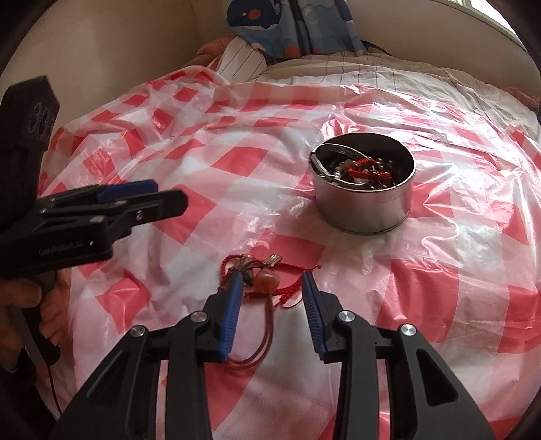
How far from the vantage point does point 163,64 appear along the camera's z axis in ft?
2.217

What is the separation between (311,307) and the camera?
0.308 feet

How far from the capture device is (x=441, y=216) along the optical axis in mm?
141

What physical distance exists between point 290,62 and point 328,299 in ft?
2.614

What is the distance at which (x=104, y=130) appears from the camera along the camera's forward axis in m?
0.288

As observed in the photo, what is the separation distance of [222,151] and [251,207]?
12.4 cm

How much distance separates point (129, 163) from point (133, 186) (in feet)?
0.850

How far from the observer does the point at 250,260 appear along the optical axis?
16.0 centimetres

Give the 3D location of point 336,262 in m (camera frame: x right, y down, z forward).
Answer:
(0.049, 0.027, 0.152)

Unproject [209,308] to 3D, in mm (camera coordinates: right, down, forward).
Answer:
(-28, 37, 87)

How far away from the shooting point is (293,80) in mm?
524

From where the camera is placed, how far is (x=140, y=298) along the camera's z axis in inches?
6.17

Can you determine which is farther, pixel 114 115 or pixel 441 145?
pixel 114 115

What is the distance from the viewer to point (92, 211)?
0.258 feet

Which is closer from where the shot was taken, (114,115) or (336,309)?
(336,309)

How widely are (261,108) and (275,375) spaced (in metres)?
0.448

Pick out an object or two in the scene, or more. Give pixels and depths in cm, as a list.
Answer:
- round metal tin [362,192]: 13.6 cm
- amber-coloured bead [266,279]: 14.3 cm

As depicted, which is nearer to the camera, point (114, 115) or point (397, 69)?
point (114, 115)
